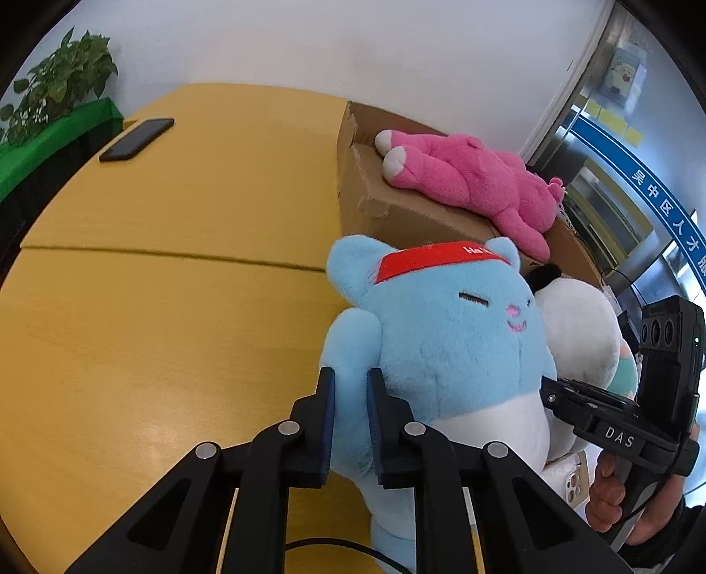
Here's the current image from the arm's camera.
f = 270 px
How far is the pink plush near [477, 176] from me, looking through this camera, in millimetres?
The pink plush near [477, 176] sits about 346 millimetres away.

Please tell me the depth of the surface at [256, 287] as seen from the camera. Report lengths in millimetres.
Depth: 217 millimetres.

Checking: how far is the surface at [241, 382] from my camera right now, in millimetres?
Estimated at 171 millimetres.

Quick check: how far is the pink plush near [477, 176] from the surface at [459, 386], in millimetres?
approx 365 millimetres

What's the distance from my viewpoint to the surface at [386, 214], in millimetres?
About 182 millimetres.

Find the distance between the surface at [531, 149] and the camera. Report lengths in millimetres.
About 856 millimetres from the camera.

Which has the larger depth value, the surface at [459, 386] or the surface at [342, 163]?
the surface at [342, 163]

